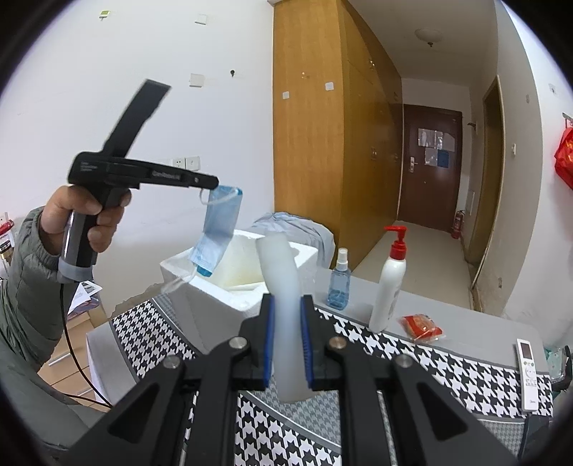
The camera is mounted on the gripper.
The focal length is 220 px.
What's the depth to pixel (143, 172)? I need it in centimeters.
15.0 centimeters, roughly.
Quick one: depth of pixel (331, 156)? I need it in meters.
1.350 meters from the camera.
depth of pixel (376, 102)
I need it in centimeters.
Roughly 165.3 centimeters from the viewpoint.
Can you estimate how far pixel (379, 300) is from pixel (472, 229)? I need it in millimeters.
Estimated: 2754 millimeters.
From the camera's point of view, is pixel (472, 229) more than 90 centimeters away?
Yes
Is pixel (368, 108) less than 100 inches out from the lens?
Yes
